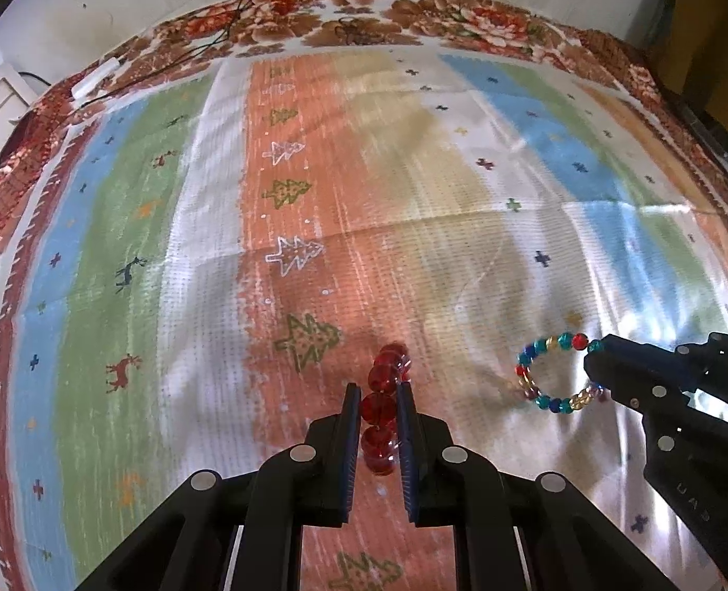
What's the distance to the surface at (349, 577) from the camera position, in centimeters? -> 12.7 cm
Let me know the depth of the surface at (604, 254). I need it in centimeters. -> 24.0 cm
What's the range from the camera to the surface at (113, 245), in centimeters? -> 23.1 cm
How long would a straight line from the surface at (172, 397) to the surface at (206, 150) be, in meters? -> 0.257 m
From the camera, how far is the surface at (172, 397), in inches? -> 6.8 in
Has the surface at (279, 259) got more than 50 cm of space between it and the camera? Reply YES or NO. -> NO
